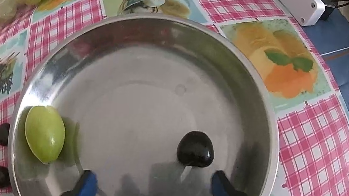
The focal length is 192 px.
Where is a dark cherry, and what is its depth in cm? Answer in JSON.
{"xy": [195, 149], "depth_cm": 13.5}
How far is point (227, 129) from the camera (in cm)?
15.5
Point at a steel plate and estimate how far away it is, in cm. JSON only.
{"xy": [246, 72], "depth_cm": 13.7}
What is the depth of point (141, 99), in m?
0.175
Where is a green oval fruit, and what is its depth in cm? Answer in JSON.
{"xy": [44, 138], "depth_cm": 14.3}
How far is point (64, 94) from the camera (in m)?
0.183
